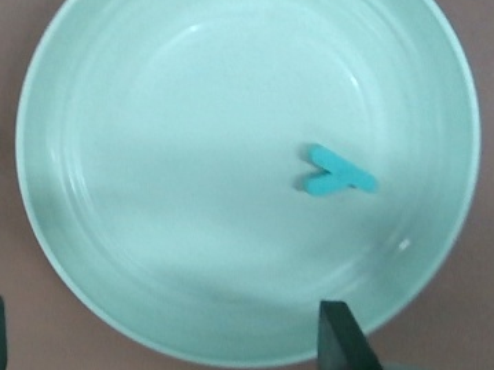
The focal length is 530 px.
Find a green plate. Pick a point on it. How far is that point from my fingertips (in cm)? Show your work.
Where the fingertips would meet: at (166, 312), depth: about 16.4 cm
Green plate: at (171, 35), depth: about 24.2 cm
Forward = object depth - fingertip depth = 24.2 - 16.4 = 7.8 cm
Right of the fingertips: about -0.3 cm
Down from the fingertips: about -9.8 cm
Total distance = sqrt(forward^2 + right^2 + down^2) = sqrt(7.8^2 + (-0.3)^2 + (-9.8)^2) = 12.5 cm
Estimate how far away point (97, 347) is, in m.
0.27
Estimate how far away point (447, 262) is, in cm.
26.5
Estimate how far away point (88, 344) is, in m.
0.27
